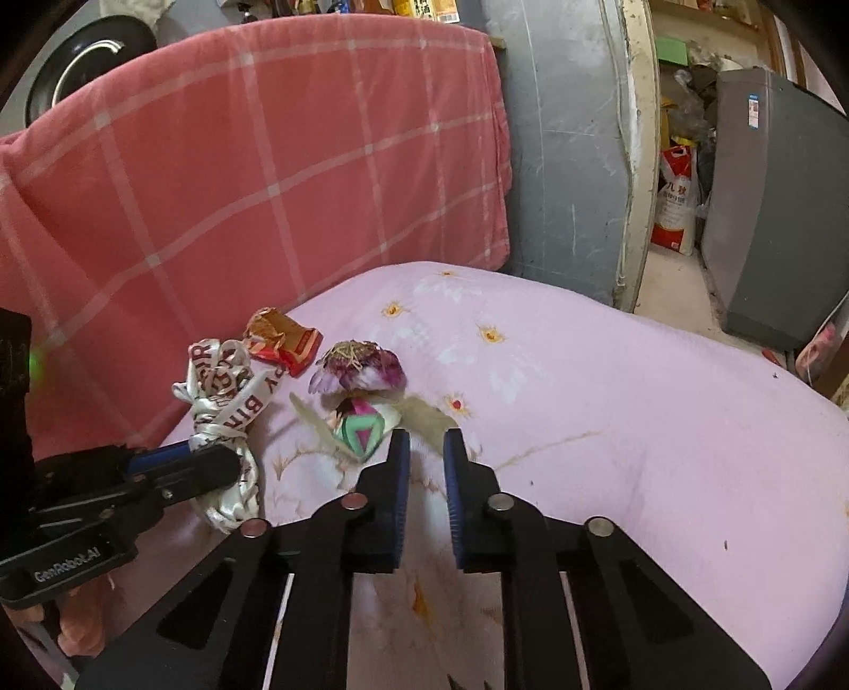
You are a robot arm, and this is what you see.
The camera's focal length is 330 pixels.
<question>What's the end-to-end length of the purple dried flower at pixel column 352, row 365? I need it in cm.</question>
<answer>3.9 centimeters</answer>
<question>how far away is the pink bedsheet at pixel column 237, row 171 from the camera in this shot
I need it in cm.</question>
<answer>17.3 centimeters</answer>
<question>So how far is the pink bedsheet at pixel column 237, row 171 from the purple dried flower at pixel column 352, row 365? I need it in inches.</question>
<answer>6.5 inches</answer>
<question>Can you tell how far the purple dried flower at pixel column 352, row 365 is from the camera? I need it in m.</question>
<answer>0.149 meters</answer>
